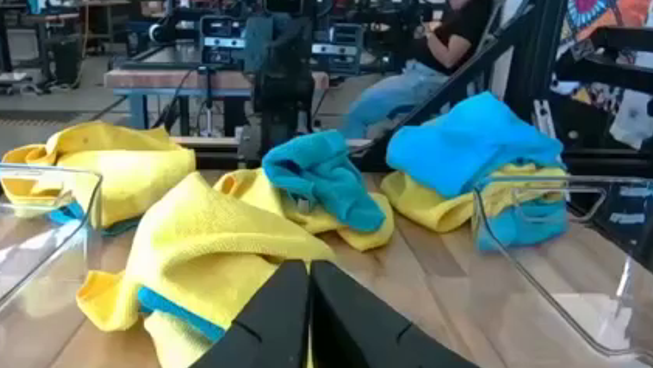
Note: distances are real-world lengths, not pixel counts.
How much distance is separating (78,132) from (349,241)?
35.6 cm

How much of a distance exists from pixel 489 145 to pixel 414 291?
0.686 feet

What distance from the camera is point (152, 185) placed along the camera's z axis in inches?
21.18

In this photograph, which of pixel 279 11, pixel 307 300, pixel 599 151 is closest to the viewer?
pixel 307 300

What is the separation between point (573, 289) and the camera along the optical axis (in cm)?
47.4

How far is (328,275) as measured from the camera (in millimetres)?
95

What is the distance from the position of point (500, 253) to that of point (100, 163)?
43.7cm

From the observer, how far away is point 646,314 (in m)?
0.442

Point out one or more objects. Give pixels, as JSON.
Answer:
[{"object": "person", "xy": [450, 30]}]

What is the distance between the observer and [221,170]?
0.758 m

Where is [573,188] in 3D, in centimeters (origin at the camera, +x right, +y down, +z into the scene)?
(26.0, 0.6, 56.7)

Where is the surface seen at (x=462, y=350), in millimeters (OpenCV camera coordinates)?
(100, 123, 382)

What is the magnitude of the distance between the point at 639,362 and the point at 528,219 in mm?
197

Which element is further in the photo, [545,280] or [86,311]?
[545,280]

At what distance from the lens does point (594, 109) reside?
89.3 centimetres

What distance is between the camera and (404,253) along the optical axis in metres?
0.525

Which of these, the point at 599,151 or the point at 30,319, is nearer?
the point at 30,319

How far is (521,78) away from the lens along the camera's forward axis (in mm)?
850
